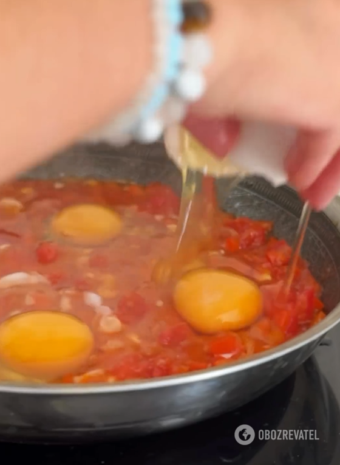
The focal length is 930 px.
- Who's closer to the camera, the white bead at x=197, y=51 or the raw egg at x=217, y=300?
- the white bead
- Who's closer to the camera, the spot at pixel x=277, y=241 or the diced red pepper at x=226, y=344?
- the diced red pepper at x=226, y=344
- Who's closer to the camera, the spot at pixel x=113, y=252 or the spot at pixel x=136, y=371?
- the spot at pixel x=136, y=371
